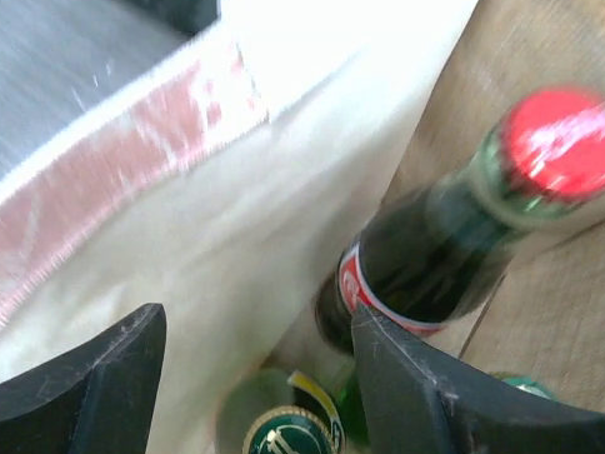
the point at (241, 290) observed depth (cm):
24
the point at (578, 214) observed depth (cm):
24
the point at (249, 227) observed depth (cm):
19
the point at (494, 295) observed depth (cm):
34
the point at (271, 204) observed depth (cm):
19
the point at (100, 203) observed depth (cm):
12
